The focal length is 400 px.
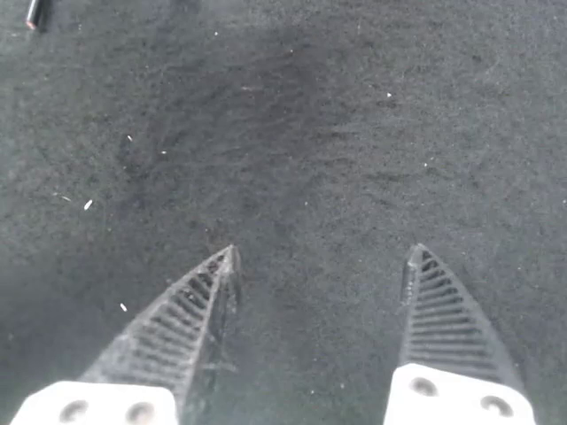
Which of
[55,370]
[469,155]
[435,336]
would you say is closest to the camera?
[435,336]

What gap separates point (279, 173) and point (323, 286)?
47mm

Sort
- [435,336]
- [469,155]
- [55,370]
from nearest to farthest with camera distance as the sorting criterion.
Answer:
1. [435,336]
2. [55,370]
3. [469,155]

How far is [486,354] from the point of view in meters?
0.086

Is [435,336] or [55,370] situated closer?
[435,336]

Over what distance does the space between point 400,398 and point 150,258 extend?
0.350 feet

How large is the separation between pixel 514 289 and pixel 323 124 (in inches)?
3.83

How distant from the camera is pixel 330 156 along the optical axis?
161 mm

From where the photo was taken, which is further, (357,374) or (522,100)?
(522,100)

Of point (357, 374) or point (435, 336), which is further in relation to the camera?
point (357, 374)

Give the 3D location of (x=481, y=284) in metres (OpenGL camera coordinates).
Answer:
(0.078, -0.030, -0.155)

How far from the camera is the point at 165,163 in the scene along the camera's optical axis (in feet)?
0.520

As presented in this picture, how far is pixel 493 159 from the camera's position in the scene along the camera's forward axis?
0.164 m

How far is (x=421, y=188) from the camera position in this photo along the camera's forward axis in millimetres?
160

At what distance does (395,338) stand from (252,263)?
60mm

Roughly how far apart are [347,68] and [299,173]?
5.0cm

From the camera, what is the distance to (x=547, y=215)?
0.161m

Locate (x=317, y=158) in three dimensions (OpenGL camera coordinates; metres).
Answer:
(0.016, 0.019, -0.161)

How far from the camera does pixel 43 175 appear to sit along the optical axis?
0.511ft

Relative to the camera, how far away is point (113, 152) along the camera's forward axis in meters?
0.159

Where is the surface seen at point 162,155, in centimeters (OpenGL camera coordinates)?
(-4.6, 2.0, -15.9)

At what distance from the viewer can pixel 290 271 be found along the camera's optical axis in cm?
15.3

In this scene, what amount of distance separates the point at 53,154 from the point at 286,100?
0.309 feet
